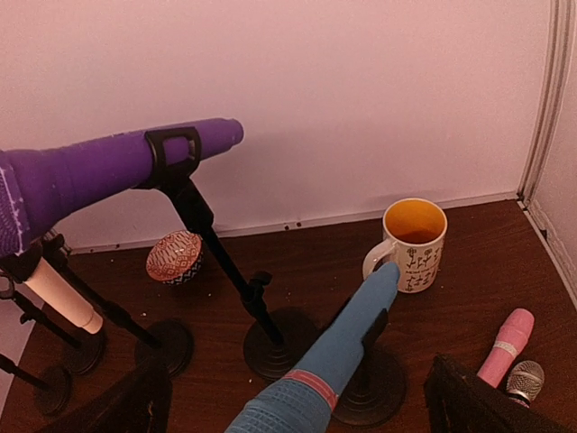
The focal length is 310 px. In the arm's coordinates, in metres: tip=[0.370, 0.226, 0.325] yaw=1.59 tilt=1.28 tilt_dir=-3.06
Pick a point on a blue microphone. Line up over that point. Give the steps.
Blue microphone: pixel (297, 405)
Going straight down, the gripper lands at: (327, 414)
Error right in the picture ≈ -0.014 m
Error up in the picture ≈ 0.004 m
Picture right, in the arm's axes = (cos(yaw), sin(yaw)) = (cos(1.59), sin(1.59)) = (-0.019, 1.000)
Picture up, in the arm's axes = (-sin(yaw), cos(yaw)) = (-1.000, -0.019)
Move = error right · picture right + error up · picture up = -0.014 · (-0.019, 1.000) + 0.004 · (-1.000, -0.019) = (-0.004, -0.014) m
Target = tip + move = (0.370, 0.226) + (-0.004, -0.014) = (0.366, 0.212) m
Distance to move = √((-0.004)² + (-0.014)²) = 0.015 m
Lined up before the move (within 0.02 m)? 0.015 < 0.02, so yes
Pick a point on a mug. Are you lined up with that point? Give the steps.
Mug: pixel (413, 221)
Going straight down, the gripper lands at: (327, 414)
Error right in the picture ≈ 0.125 m
Error up in the picture ≈ 0.276 m
Picture right, in the arm's axes = (cos(yaw), sin(yaw)) = (cos(1.59), sin(1.59)) = (-0.019, 1.000)
Picture up, in the arm's axes = (-sin(yaw), cos(yaw)) = (-1.000, -0.019)
Move = error right · picture right + error up · picture up = 0.125 · (-0.019, 1.000) + 0.276 · (-1.000, -0.019) = (-0.278, 0.120) m
Target = tip + move = (0.370, 0.226) + (-0.278, 0.120) = (0.092, 0.346) m
Distance to move = √((-0.278)² + 0.120²) = 0.303 m
Lined up (within 0.02 m)? 0.303 ≥ 0.02, so no
